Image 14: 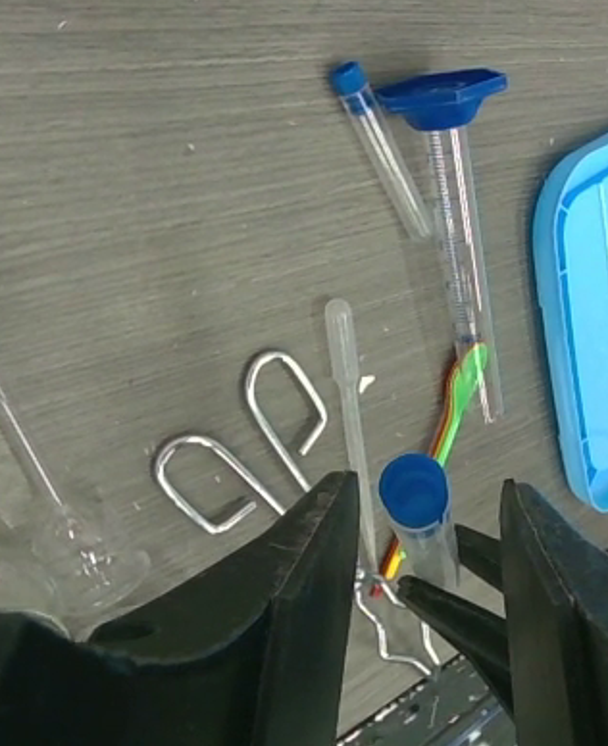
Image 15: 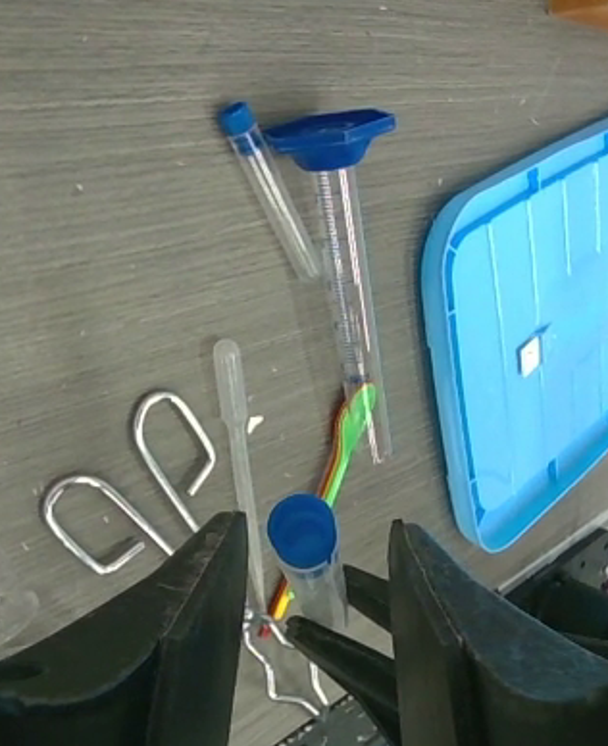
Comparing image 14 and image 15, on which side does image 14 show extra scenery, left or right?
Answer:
left
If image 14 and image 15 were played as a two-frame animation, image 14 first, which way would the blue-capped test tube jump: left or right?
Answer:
left
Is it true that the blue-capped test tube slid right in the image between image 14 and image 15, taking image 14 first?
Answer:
no
